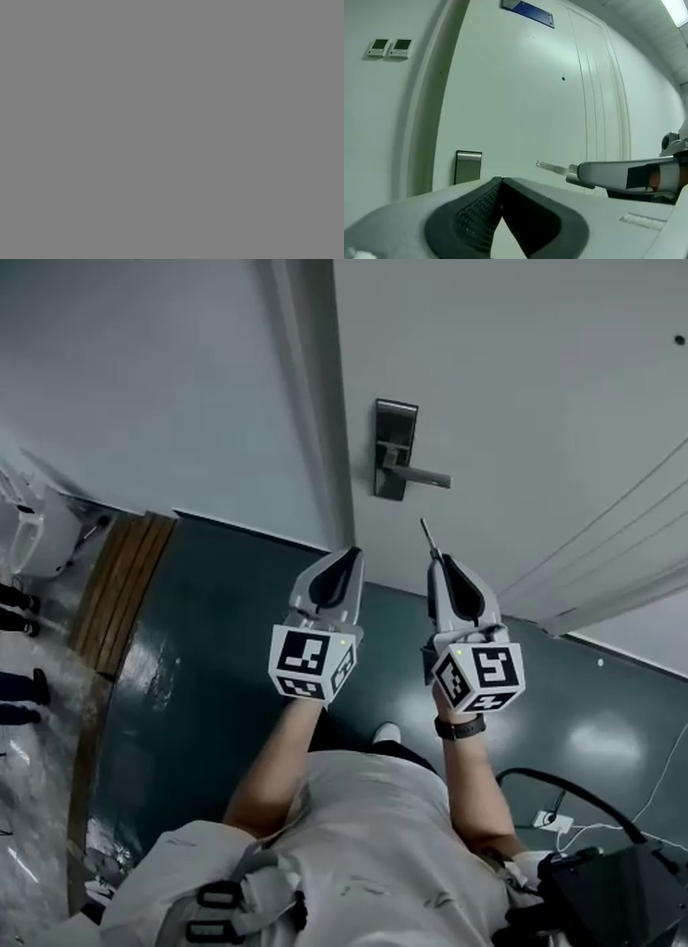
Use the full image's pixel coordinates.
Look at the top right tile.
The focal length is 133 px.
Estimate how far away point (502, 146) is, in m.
0.373
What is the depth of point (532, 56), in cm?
46.9
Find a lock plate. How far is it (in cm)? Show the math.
Pixel: (468, 166)
Opposite edges: (454, 167), (480, 168)
Size in the image = sqrt((480 - 454)^2 + (168 - 167)^2) = 26 px
True size ≈ 6.7 cm
Depth = focal length * true size / size in the image = 133 * 6.7 / 26 = 34.3 cm
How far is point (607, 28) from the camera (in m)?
0.787
